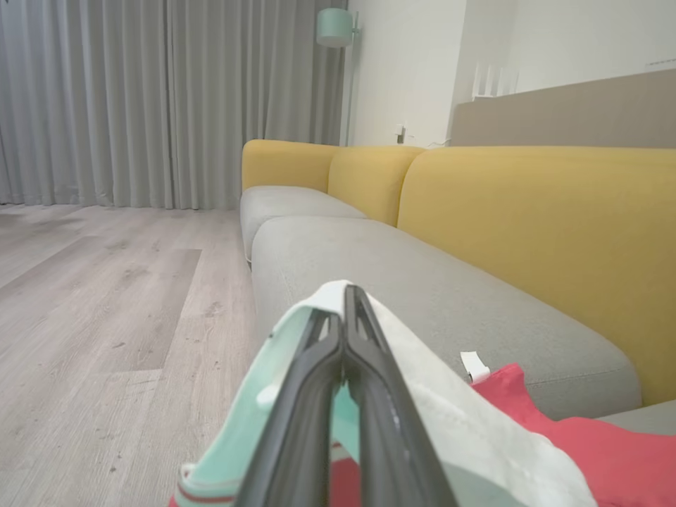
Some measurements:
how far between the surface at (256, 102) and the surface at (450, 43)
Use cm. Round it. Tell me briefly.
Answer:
The surface at (256, 102) and the surface at (450, 43) sit about 201 centimeters from each other.
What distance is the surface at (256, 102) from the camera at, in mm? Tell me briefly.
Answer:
Along the camera's viewing axis, the surface at (256, 102) is 3181 millimeters out.
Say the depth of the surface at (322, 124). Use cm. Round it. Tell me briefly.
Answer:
Seen from the camera, the surface at (322, 124) lies at a depth of 340 centimeters.
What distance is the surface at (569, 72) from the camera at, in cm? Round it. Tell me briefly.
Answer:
From the viewpoint of this photo, the surface at (569, 72) is 135 centimeters away.
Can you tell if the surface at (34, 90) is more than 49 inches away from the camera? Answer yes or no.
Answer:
yes
